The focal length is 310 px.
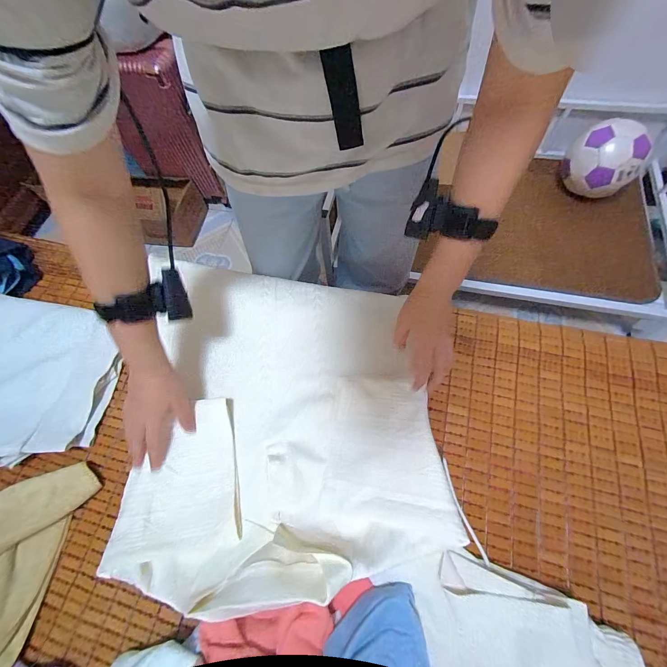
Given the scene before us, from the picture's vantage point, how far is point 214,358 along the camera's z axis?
1.674 feet

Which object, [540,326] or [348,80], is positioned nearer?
[348,80]

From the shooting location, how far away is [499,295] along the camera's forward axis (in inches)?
45.77

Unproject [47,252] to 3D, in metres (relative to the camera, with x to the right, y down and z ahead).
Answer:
(-0.602, -0.170, 0.651)

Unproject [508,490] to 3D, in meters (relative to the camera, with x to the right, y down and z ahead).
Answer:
(0.237, 0.212, 0.418)

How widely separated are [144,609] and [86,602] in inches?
3.13

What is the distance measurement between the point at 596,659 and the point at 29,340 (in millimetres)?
884

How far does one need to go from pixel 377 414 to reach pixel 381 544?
0.158 meters

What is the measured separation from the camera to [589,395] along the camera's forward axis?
1.496ft

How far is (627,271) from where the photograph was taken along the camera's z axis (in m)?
0.960

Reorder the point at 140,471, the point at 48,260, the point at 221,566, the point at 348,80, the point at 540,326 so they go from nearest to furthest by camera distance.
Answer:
1. the point at 348,80
2. the point at 221,566
3. the point at 140,471
4. the point at 540,326
5. the point at 48,260

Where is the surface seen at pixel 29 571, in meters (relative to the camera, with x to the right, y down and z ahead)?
(-0.406, 0.317, 0.412)

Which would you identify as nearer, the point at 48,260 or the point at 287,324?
the point at 287,324

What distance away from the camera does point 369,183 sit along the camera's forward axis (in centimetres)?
47.3

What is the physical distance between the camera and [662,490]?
40.7 centimetres

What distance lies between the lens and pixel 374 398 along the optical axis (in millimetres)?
457

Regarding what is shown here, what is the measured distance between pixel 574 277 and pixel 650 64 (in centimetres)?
86.3

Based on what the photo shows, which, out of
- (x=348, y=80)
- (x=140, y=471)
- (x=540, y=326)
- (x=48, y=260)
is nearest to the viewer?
(x=348, y=80)

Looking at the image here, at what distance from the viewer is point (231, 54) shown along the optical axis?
32.0 cm

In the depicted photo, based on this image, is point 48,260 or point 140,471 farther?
point 48,260

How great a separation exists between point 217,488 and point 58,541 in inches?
9.04

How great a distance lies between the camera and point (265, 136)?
392 mm

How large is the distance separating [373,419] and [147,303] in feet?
1.105
